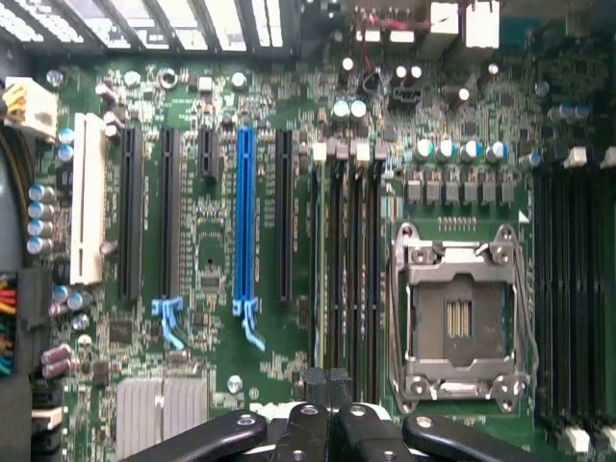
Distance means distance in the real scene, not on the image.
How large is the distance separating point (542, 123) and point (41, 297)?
288 mm

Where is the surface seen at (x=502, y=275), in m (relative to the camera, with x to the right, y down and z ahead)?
(0.105, 0.022, 0.203)

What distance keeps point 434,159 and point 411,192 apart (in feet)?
0.083

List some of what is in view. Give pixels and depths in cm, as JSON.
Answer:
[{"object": "socket", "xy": [461, 318], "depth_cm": 20.7}]

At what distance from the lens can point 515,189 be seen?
21.3cm

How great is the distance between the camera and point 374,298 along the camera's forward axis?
0.676 feet

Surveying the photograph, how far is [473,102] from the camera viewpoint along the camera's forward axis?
214 millimetres

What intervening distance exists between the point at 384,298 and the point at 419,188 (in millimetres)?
63

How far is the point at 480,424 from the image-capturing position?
208mm

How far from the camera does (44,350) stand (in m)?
0.196

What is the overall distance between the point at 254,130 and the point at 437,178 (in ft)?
0.344

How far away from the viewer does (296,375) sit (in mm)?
205

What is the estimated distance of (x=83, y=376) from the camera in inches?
7.95

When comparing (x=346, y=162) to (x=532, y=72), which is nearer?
(x=346, y=162)

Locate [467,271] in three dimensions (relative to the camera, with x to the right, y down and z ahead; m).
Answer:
(0.086, 0.019, 0.202)

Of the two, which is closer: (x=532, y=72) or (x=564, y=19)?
(x=564, y=19)

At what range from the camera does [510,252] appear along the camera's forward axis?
0.206 m
